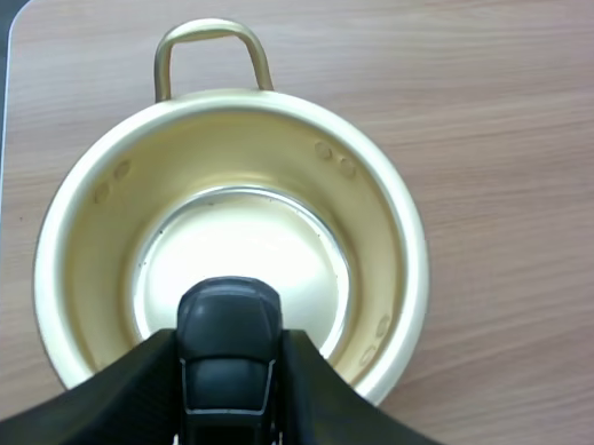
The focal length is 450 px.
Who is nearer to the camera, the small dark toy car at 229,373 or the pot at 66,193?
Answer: the small dark toy car
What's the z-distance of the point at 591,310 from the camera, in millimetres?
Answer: 264 mm
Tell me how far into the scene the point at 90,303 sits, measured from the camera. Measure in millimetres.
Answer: 202 mm
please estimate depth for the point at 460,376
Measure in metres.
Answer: 0.244 m
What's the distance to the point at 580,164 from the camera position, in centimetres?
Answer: 30.1 cm
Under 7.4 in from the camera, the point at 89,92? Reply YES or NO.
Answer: NO
